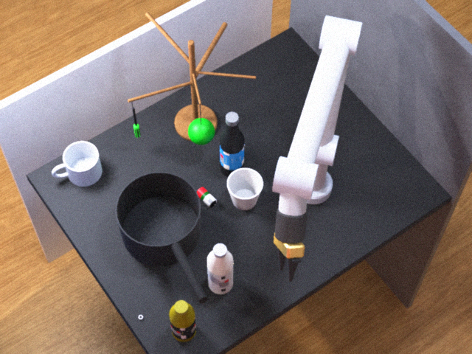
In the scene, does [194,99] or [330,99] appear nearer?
[330,99]

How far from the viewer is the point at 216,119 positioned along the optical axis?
238.3cm

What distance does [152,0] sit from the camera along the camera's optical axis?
354.5 centimetres

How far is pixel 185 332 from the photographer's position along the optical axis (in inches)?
80.24

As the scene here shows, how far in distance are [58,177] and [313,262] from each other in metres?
0.668

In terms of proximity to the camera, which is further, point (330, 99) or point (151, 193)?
point (151, 193)

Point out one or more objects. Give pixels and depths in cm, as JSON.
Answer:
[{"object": "bottle", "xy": [183, 321], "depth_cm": 199.4}, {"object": "pot", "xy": [161, 222], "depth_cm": 223.8}]

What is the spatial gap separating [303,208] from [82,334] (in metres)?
1.272

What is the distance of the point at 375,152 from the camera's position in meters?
2.348

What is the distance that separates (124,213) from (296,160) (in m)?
0.585

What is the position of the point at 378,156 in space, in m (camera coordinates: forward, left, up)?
(2.342, -0.368, 0.052)

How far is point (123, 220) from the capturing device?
2.224 m

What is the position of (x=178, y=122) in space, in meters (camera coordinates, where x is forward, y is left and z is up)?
(2.376, 0.152, 0.144)

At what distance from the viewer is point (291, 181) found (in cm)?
178.4

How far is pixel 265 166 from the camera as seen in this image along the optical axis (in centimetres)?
232.5

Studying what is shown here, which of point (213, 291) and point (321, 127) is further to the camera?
point (213, 291)

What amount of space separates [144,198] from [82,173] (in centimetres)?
16.4

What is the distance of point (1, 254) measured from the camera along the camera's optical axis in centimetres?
298.8
